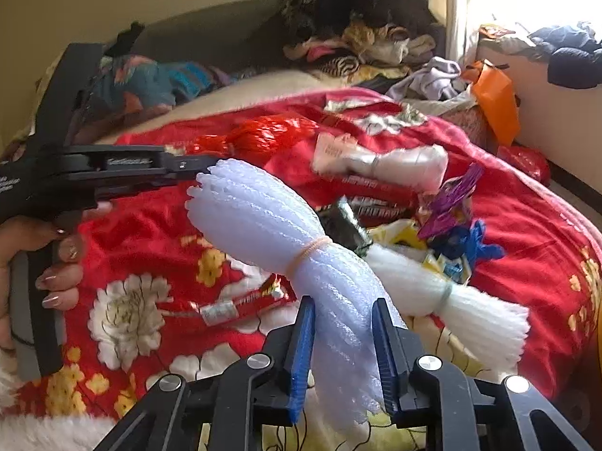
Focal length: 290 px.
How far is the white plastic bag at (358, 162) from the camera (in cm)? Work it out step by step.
Physical span ≈ 15.5 cm
Opposite edges: (312, 158), (445, 171)
Apparent span = √((445 - 312)² + (171 - 158)²) = 134 px
Depth = focal length × physical span / apparent span = 290 × 15.5 / 134 = 33.5 cm
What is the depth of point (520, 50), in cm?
119.1
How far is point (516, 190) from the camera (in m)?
0.337
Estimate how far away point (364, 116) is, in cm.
57.1
